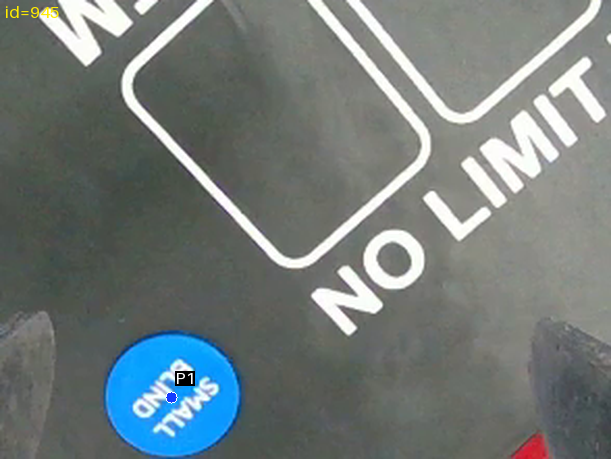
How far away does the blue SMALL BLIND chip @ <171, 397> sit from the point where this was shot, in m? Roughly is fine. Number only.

0.30

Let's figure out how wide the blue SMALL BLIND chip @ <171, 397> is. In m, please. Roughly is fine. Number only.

0.05

